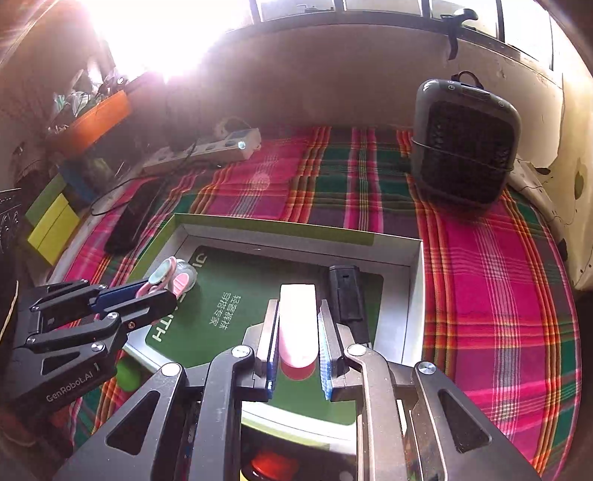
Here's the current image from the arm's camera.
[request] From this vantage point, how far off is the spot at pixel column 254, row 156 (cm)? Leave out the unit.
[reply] 34.5
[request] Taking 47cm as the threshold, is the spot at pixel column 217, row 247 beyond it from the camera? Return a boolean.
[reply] False
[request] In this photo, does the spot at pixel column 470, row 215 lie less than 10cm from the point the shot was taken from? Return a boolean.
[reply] False
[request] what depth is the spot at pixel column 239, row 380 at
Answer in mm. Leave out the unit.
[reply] 67
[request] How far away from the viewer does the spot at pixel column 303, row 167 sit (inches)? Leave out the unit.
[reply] 11.8
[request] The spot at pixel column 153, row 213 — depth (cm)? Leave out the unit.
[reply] 30.2
